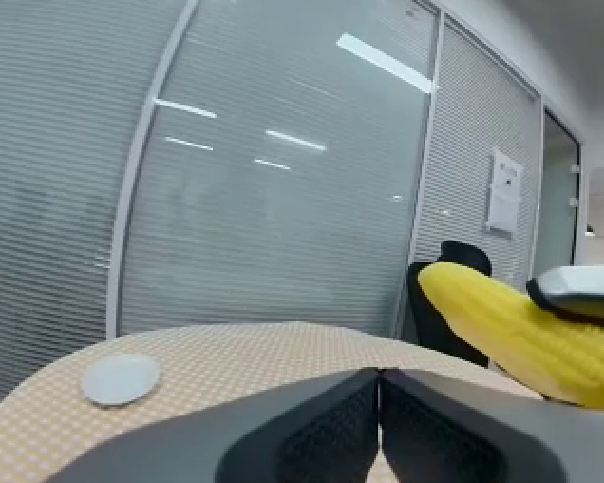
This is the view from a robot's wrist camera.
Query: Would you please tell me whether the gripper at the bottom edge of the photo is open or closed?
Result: It looks closed.
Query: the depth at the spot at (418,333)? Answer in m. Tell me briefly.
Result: 1.03 metres from the camera.
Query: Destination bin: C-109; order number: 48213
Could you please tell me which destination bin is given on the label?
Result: Bin C-109
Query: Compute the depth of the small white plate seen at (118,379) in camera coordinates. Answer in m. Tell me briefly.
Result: 0.43 metres.
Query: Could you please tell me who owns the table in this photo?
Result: I can't tell who owns the table from a photo.
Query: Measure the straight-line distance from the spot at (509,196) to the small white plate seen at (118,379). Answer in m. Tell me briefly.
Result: I get 1.85 metres.
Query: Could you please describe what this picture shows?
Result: A table with a checkered surface has a small round white plate-like object on it, with a yellow object resembling an ear of corn at the right and glass office partitions with blinds behind.
